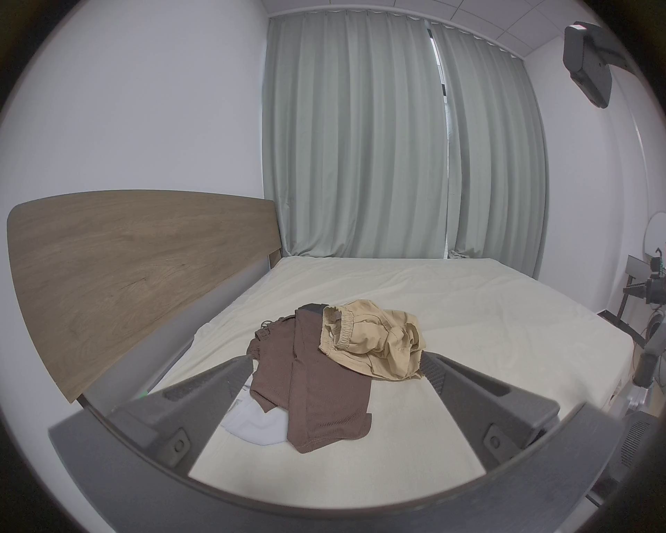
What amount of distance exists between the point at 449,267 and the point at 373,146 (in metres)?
1.067

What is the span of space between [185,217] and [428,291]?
107.8cm

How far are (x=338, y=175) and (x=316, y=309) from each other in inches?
44.09

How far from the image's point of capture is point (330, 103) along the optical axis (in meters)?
1.109

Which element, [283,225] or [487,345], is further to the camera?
[283,225]

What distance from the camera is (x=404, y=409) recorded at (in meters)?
0.300

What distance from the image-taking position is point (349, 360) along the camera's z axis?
39.5cm

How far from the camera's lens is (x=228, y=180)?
2.753ft

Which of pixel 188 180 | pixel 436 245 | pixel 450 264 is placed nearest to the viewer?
pixel 188 180

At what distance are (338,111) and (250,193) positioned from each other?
0.940 metres

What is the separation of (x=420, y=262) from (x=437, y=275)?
299 mm

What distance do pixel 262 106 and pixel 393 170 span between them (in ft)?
3.982

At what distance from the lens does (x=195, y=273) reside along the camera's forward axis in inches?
21.53

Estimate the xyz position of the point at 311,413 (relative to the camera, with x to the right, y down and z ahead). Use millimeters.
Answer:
(-37, 258, 262)

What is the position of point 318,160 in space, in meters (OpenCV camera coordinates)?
(-0.110, -0.824, 1.269)

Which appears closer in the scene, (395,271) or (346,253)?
(395,271)

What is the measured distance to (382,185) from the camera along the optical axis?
4.323 ft

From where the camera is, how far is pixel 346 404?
0.300 m

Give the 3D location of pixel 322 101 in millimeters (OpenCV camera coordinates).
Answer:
(-79, -1303, 1102)

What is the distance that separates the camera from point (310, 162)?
1283mm

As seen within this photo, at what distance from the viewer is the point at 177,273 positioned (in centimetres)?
46.7

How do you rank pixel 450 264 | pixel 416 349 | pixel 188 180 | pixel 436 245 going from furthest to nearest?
pixel 436 245
pixel 450 264
pixel 188 180
pixel 416 349

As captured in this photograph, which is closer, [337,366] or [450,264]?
[337,366]
